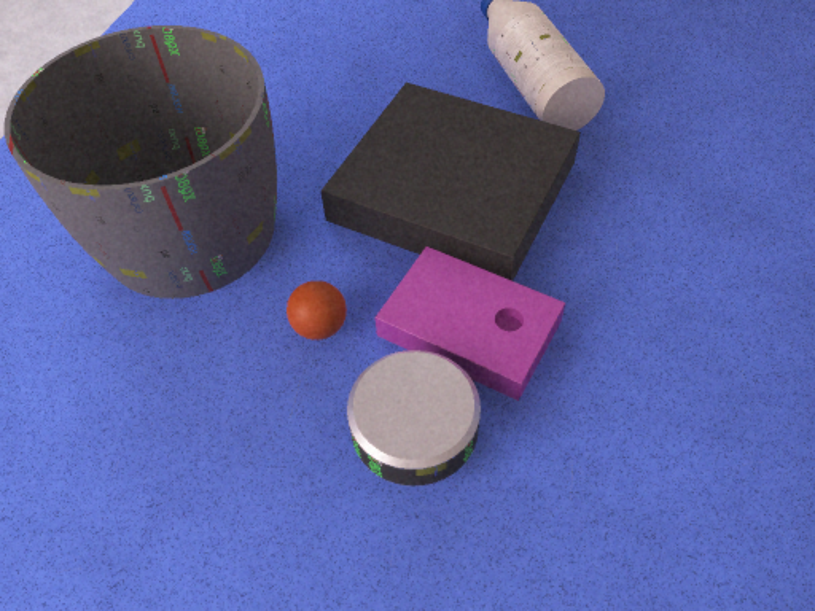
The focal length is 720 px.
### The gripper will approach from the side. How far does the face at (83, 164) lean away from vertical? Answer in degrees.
8

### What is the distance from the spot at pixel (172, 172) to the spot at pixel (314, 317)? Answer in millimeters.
227

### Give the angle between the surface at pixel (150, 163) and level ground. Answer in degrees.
77

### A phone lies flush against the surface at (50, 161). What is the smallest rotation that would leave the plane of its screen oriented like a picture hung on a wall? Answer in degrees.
5

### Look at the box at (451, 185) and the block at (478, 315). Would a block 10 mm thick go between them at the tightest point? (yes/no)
no

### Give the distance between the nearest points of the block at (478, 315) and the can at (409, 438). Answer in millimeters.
10

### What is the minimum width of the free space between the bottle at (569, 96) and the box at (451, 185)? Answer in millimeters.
15

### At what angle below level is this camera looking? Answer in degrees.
54

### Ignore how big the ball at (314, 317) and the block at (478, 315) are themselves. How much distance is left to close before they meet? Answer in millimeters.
22

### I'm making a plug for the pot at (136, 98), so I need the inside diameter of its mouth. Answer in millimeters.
166

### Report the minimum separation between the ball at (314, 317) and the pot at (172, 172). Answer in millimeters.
54

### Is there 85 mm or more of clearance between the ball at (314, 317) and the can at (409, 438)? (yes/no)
no

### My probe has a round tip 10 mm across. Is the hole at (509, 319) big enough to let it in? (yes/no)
yes

